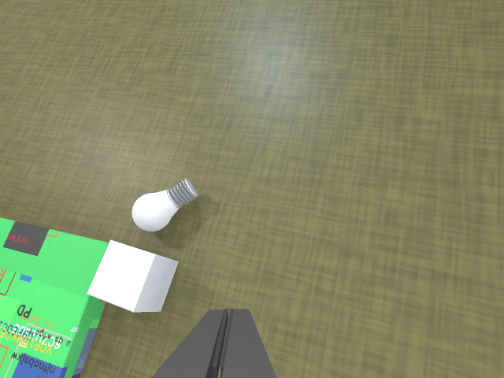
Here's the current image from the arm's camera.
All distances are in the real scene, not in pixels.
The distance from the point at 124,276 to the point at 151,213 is 4.6 centimeters.
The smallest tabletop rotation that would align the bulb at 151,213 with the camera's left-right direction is 30 degrees.
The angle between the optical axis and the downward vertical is 24 degrees.
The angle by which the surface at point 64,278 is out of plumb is 90 degrees.
